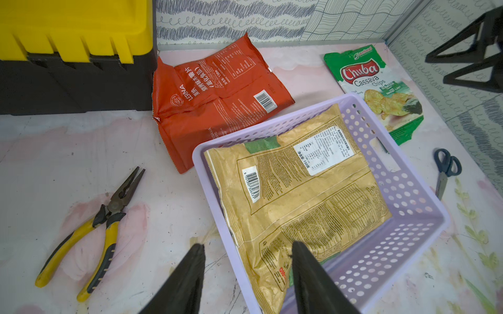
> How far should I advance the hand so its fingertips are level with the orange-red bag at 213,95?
29.0 centimeters.
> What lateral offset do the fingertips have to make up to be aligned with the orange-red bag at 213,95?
Left 6.7 centimeters.
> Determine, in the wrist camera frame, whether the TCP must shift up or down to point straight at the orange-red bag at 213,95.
Up.
